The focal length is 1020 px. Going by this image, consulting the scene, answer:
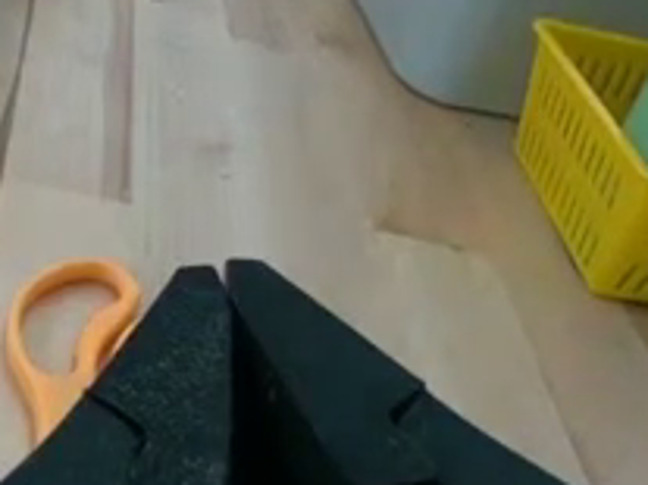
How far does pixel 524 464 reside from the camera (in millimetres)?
70

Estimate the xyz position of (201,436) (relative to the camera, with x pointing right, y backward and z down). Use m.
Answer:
(-0.008, -0.070, 0.013)

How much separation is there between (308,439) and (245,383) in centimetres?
1.5

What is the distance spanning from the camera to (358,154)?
15.83 inches

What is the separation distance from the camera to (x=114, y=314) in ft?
0.91

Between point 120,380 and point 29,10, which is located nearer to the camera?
point 120,380

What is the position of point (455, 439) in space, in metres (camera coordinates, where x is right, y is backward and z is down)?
(0.008, -0.072, 0.013)

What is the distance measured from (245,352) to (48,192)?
245 mm

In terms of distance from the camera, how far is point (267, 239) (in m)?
0.34

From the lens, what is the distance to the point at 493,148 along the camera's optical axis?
1.446ft

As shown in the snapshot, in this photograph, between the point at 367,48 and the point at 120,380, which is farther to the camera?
the point at 367,48

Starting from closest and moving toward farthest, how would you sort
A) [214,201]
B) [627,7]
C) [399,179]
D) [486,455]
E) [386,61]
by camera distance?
[486,455], [214,201], [399,179], [627,7], [386,61]

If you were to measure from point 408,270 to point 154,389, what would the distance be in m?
0.28

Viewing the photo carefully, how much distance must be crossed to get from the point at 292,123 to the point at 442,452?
0.34m

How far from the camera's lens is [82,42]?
0.40 meters

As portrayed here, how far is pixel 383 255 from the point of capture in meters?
0.35

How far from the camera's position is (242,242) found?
0.33 m

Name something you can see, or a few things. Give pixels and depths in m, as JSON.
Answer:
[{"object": "orange scissors", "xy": [57, 342], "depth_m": 0.267}]
